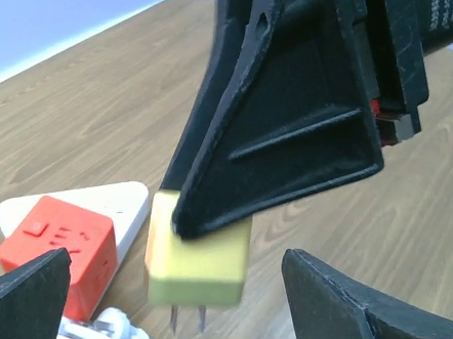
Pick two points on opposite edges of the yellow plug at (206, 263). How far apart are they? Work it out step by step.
Physical span ≈ 4.3 cm
Edges: (146, 256), (246, 269)
Span in the image = √((246 − 146)² + (269 − 256)²) = 101 px
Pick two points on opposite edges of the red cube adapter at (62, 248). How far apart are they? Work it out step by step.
Physical span ≈ 7.5 cm
Edges: (24, 220), (108, 282)
Span in the image = √((108 − 24)² + (282 − 220)²) = 104 px
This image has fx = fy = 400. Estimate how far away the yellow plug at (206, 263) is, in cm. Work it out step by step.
Depth = focal length × physical span ÷ span in the image = 400 × 4.3 ÷ 101 = 17.0 cm
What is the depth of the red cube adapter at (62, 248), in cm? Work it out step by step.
Depth = focal length × physical span ÷ span in the image = 400 × 7.5 ÷ 104 = 28.8 cm
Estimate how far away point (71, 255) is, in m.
0.260
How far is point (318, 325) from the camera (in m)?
0.113
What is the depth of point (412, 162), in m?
0.414
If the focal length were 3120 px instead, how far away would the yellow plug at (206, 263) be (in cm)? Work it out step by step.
Depth = focal length × physical span ÷ span in the image = 3120 × 4.3 ÷ 101 = 132.8 cm
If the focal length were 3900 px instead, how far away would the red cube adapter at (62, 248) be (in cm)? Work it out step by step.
Depth = focal length × physical span ÷ span in the image = 3900 × 7.5 ÷ 104 = 281.2 cm
